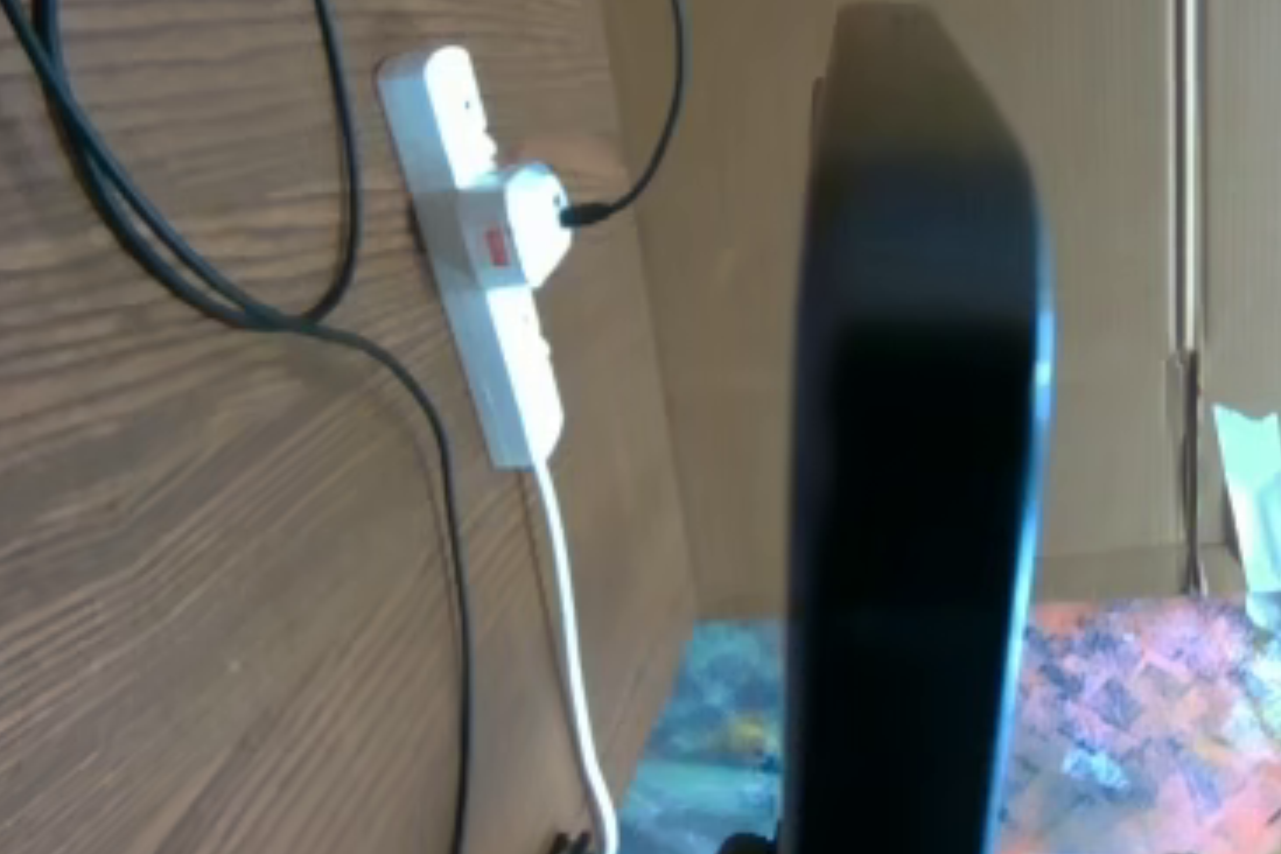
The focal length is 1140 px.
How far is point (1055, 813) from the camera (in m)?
1.10
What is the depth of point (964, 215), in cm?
5.3
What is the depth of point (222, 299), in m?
0.38
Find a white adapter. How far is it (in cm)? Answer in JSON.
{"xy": [491, 208], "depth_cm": 51.3}
